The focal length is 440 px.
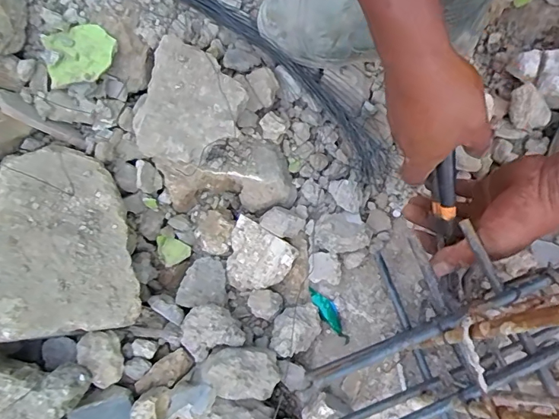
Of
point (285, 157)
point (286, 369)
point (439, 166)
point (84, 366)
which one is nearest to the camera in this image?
point (439, 166)

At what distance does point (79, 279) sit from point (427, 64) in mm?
371

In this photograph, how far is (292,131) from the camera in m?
0.558

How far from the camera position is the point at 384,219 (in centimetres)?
54.7

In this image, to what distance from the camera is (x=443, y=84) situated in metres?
0.325

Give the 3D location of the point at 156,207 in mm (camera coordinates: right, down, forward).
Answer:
(-146, -3, 519)

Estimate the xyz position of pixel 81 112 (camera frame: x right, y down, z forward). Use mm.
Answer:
(-221, -109, 489)

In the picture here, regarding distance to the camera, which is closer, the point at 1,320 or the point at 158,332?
the point at 1,320

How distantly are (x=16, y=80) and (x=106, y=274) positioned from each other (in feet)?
0.761

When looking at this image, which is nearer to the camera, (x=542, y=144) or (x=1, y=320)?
(x=1, y=320)

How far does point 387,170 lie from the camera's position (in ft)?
1.838

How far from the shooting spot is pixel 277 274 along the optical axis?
516 mm

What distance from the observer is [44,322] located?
414 millimetres

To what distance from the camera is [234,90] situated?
0.473m

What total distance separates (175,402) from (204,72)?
35.0 centimetres

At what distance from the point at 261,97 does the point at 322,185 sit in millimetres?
132

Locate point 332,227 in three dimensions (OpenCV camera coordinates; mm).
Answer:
(63, 21, 513)

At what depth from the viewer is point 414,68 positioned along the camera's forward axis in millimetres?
320

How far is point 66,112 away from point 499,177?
0.462 meters

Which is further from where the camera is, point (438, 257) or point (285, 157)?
point (285, 157)

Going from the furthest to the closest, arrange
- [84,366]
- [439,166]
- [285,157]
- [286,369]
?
[285,157]
[286,369]
[84,366]
[439,166]

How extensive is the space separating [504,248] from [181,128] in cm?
33.3

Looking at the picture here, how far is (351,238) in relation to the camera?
0.503 metres
